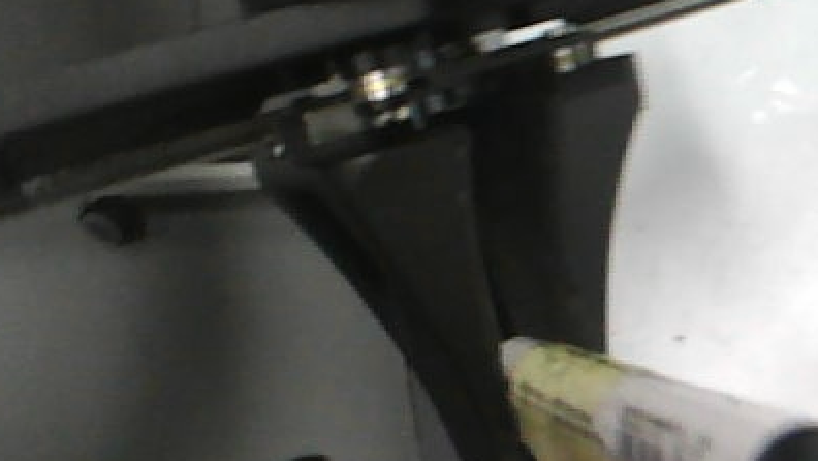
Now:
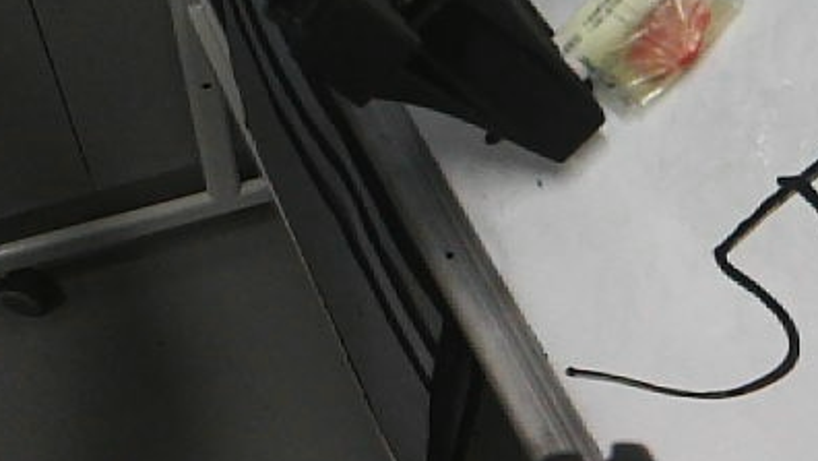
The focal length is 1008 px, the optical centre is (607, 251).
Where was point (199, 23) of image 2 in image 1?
hidden
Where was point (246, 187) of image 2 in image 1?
hidden
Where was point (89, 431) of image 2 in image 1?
[136, 369]
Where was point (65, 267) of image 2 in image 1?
[153, 203]
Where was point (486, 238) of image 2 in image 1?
hidden
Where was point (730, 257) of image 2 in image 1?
out of view
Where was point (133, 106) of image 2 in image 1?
hidden
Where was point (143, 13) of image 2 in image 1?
out of view
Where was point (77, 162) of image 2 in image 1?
hidden
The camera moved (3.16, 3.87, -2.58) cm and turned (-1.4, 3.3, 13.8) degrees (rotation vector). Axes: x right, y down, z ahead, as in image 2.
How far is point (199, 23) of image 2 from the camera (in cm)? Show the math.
In image 1: hidden, so can't triangulate
Depth ≈ 98.9 cm
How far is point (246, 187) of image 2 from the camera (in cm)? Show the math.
In image 1: hidden, so can't triangulate
Depth ≈ 133.6 cm
